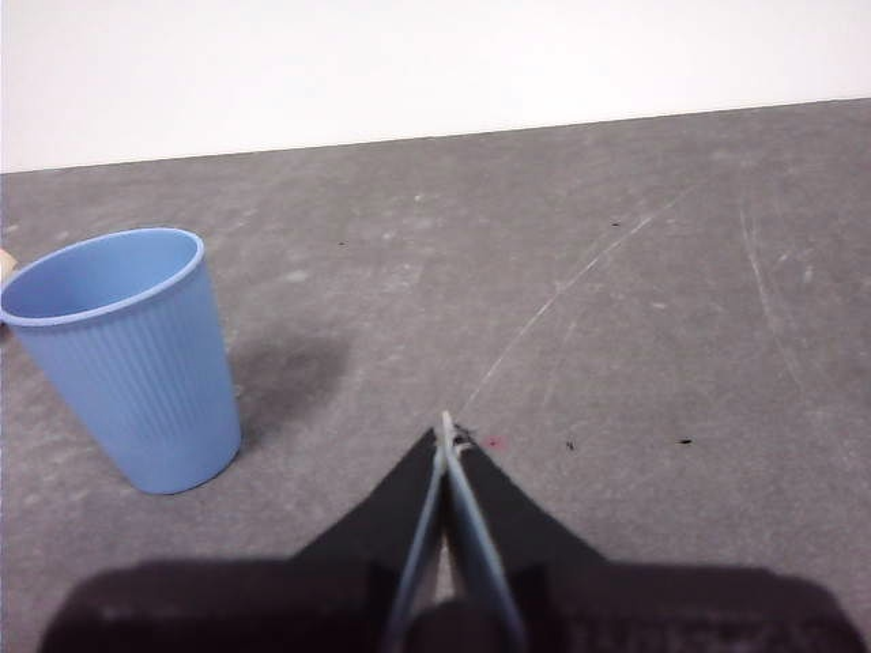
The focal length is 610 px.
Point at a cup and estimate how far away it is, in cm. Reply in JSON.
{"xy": [129, 357], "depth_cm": 24.4}
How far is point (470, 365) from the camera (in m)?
0.35
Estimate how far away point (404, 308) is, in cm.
41.4
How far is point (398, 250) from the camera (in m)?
0.49
